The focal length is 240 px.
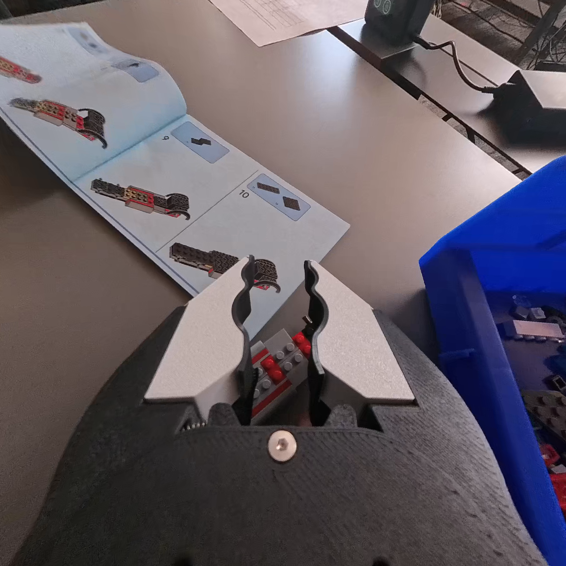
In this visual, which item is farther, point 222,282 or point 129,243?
point 129,243

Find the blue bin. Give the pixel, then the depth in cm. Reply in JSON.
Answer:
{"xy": [453, 306], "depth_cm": 12.8}

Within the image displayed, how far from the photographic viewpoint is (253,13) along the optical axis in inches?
12.71

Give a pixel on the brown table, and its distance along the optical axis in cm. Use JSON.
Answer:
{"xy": [306, 122], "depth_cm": 24.4}

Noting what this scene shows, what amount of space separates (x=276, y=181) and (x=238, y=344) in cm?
17.3

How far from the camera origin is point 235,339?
0.262ft

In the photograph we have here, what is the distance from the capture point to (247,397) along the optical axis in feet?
0.45

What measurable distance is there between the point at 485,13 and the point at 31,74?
3.74 metres

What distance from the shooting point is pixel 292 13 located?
0.33m

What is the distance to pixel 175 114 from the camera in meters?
0.22

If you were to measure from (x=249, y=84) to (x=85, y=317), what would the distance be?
280 mm

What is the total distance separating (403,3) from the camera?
11.13 inches

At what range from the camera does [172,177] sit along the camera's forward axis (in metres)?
0.20

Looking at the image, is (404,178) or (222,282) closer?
(222,282)

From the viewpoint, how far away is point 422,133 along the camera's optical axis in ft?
0.82

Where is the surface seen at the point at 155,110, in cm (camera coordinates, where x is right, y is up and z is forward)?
(-10.9, 14.8, 20.3)

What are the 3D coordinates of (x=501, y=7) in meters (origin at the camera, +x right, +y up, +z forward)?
(2.055, 2.583, 2.229)

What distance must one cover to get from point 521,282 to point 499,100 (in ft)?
0.82

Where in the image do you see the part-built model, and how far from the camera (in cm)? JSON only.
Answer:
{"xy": [280, 364], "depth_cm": 14.4}
